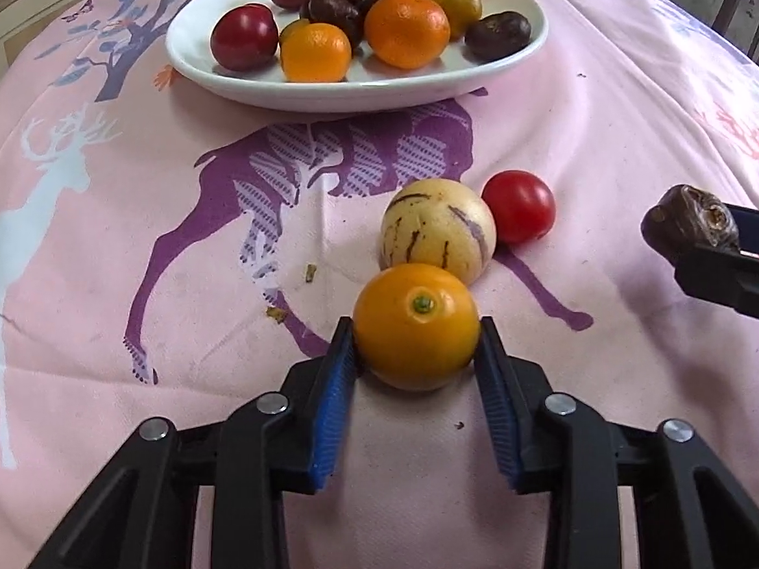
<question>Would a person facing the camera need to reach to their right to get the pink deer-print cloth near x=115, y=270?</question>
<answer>yes</answer>
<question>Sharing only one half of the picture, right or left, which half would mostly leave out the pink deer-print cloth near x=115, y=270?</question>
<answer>right</answer>
